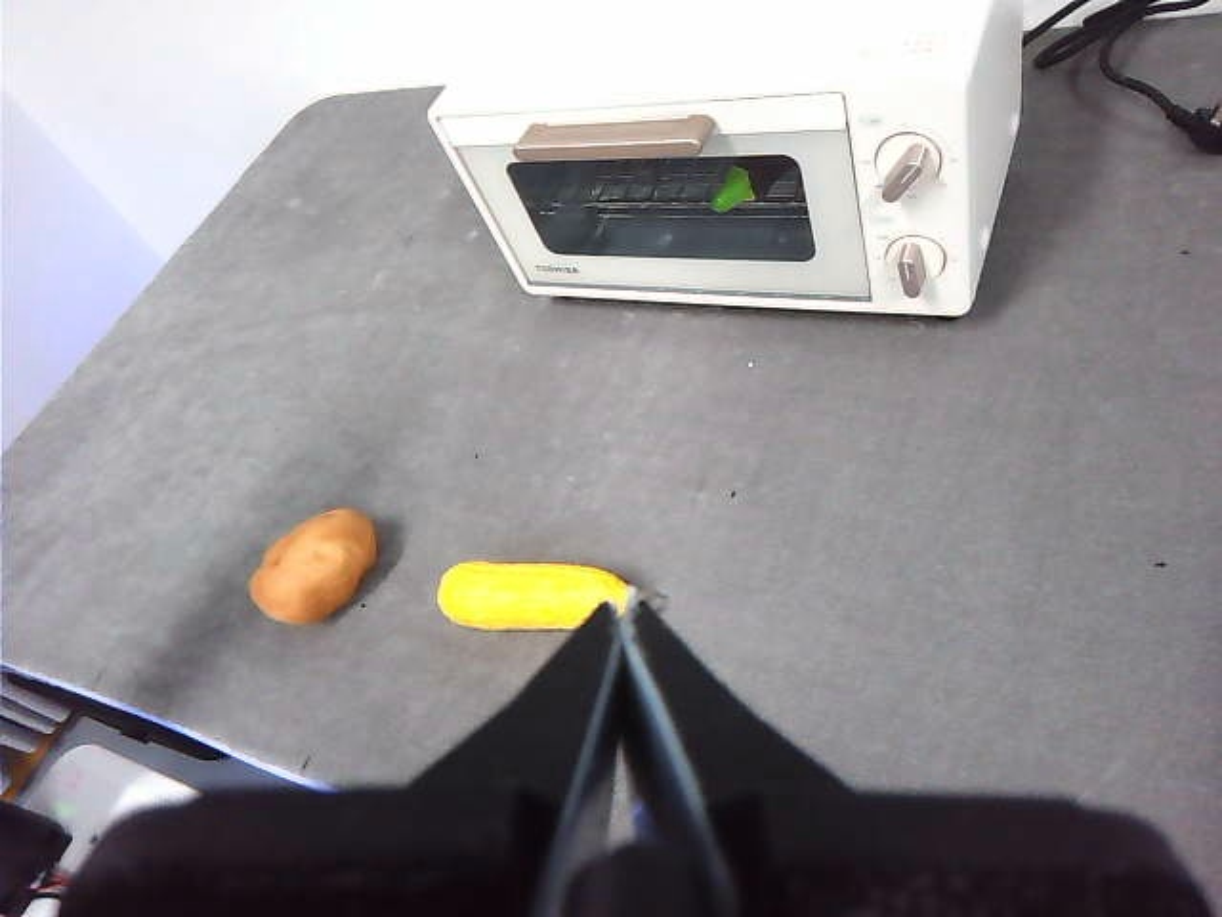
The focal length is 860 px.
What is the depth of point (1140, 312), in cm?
56.7
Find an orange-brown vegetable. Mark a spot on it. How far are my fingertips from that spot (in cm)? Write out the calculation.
Where the fingertips would meet: pixel (625, 622), depth ~ 13.4 cm
Orange-brown vegetable: pixel (308, 577), depth ~ 59.3 cm
Ahead = object depth - fingertip depth = 59.3 - 13.4 = 45.9 cm
Right of the fingertips ~ -21.9 cm
Down from the fingertips ~ 5.8 cm
Distance = sqrt(ahead**2 + right**2 + down**2) = sqrt(45.9**2 + (-21.9)**2 + 5.8**2) = 51.2 cm
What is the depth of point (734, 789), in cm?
7.8
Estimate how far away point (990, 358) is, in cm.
58.2
